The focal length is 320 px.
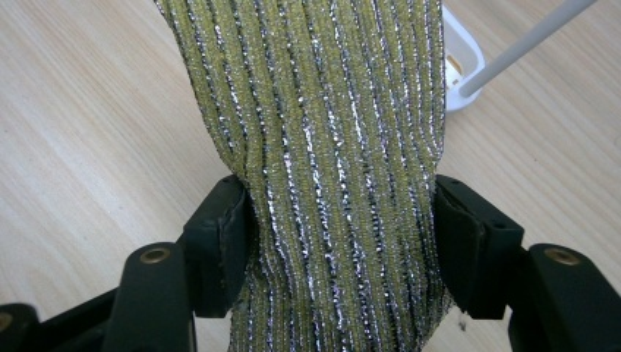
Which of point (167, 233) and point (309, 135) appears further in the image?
point (167, 233)

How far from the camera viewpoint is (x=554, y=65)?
0.232 metres

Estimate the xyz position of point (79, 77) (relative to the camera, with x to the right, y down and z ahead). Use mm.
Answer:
(-136, -58, 186)

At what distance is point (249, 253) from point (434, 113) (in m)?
0.064

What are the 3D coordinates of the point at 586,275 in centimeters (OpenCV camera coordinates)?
(5.3, 1.9, 6.0)

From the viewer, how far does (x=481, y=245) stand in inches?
2.79

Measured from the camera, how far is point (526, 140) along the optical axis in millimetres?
214

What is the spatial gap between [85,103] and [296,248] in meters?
0.173

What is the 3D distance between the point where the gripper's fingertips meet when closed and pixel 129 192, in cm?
12.4

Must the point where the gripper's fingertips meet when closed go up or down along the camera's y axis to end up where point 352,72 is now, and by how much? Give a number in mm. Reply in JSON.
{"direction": "up", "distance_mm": 32}

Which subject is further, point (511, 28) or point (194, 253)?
point (511, 28)

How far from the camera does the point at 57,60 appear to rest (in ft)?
0.615

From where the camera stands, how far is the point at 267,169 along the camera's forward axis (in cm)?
8.1

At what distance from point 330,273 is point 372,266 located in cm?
1.1

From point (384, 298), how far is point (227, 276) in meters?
0.040

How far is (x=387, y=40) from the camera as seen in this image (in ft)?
0.262

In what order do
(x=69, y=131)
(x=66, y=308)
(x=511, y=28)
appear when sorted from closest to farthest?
(x=66, y=308) < (x=69, y=131) < (x=511, y=28)

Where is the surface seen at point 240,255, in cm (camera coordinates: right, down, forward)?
(-1.8, 2.0, 8.1)

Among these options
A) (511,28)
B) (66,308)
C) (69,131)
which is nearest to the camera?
(66,308)

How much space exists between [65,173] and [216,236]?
154mm

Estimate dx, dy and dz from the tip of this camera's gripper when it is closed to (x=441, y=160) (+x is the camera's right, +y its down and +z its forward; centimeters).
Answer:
(7.5, -1.6, 9.0)

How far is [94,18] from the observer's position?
0.642ft

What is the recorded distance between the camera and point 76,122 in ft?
0.589

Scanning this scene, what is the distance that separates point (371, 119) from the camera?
0.267 ft

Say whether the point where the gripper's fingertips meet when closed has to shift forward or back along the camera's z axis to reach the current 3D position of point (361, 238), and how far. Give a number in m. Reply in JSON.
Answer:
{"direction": "back", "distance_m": 0.031}

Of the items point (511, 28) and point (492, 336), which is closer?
point (492, 336)

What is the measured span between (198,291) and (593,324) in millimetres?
72
